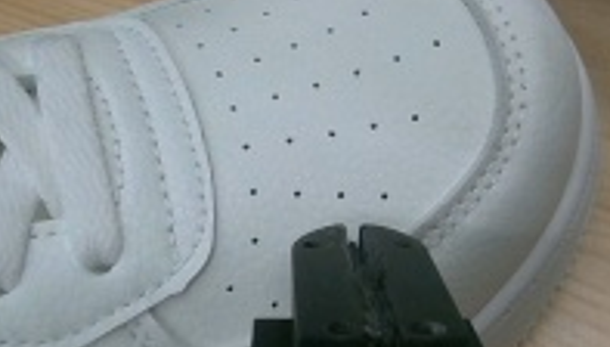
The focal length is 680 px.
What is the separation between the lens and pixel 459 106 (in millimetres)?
127

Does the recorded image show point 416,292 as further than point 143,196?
No

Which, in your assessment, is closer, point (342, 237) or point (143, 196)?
point (342, 237)

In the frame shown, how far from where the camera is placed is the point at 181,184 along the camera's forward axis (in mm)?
128

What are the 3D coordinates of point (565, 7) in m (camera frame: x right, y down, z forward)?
(0.068, -0.043, 0.184)

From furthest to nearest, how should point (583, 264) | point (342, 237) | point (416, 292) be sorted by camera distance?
point (583, 264), point (342, 237), point (416, 292)

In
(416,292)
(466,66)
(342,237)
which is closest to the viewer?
(416,292)

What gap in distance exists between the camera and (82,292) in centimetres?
12.5

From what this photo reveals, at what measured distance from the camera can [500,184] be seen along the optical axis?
119 millimetres

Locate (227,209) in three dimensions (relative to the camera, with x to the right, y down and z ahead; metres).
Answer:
(-0.014, 0.007, 0.122)

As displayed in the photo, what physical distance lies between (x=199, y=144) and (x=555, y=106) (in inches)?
2.63

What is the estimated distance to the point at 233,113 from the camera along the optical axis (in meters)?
0.137

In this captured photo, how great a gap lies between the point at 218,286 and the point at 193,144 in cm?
3.1

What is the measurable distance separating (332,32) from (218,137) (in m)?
0.035

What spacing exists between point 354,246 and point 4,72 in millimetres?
80

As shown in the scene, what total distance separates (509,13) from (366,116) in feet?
0.113

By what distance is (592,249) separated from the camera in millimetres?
153

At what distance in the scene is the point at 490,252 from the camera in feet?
0.393

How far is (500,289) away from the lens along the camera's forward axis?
12.6 cm

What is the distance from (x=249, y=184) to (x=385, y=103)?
0.100ft

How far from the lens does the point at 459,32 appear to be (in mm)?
137

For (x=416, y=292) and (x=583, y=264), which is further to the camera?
(x=583, y=264)

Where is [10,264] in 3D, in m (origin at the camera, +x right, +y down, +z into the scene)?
(-0.049, 0.015, 0.111)
